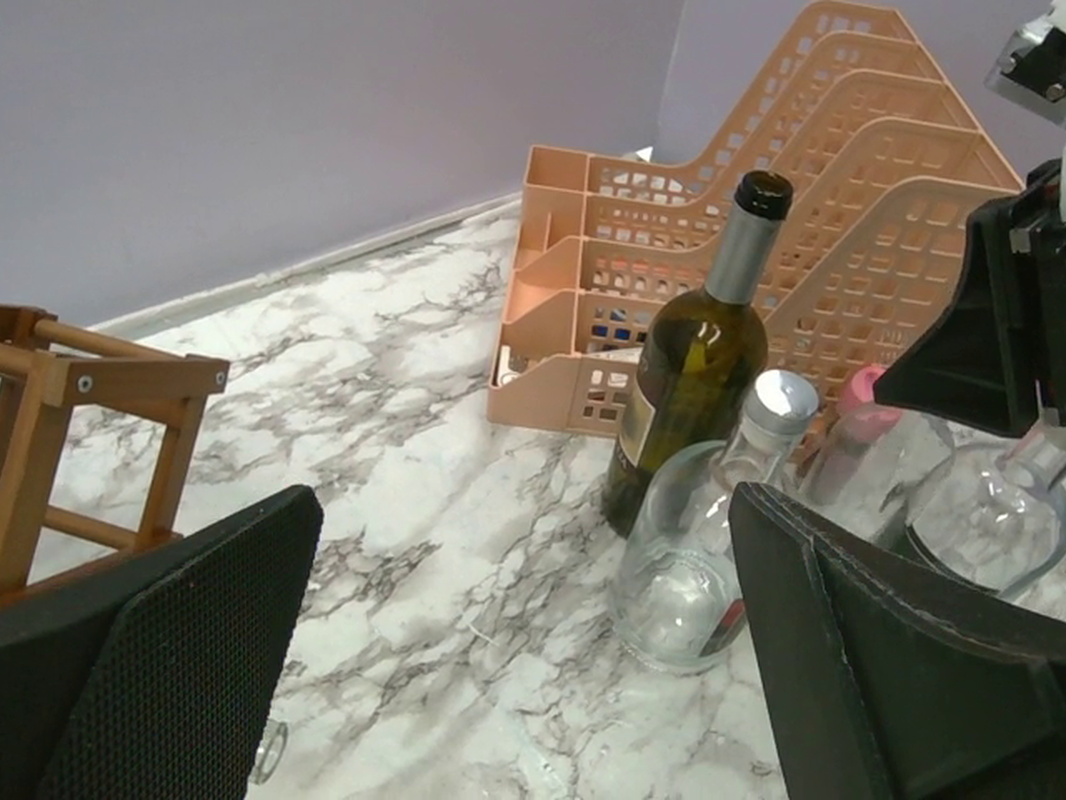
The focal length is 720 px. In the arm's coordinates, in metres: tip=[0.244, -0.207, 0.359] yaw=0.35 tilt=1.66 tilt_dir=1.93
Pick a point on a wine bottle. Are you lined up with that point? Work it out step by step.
Wine bottle: at (705, 340)
Going straight down, the gripper lands: below the picture
Gap right in the picture ~ 0.113 m
Gap up in the picture ~ 0.228 m
Picture right, in the arm's axes = (cos(yaw), sin(yaw)) = (cos(0.35), sin(0.35)) = (0.939, 0.343)
Picture up, in the arm's axes = (-sin(yaw), cos(yaw)) = (-0.343, 0.939)
Move = gap right * picture right + gap up * picture up = 0.113 * (0.939, 0.343) + 0.228 * (-0.343, 0.939) = (0.028, 0.253) m
Goal = tip + move = (0.244, -0.207) + (0.028, 0.253) = (0.272, 0.046) m
Distance to move = sqrt(0.028**2 + 0.253**2) = 0.255 m
Lined up (within 0.02 m)? 0.255 >= 0.02, so no
